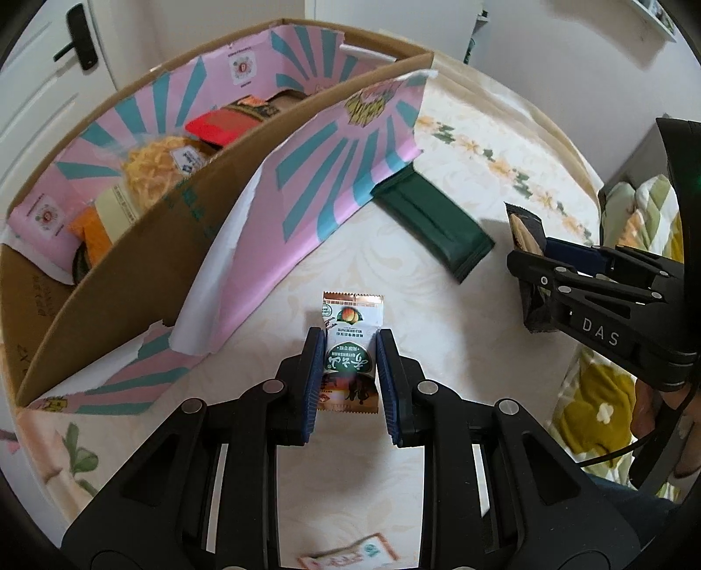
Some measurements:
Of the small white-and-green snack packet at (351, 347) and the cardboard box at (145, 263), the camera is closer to the cardboard box.
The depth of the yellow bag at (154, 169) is 0.124 m.
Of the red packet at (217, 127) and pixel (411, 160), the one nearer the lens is the red packet at (217, 127).
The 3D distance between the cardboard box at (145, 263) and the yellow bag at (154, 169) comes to 0.090 m.
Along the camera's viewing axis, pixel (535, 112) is 0.244 m out.
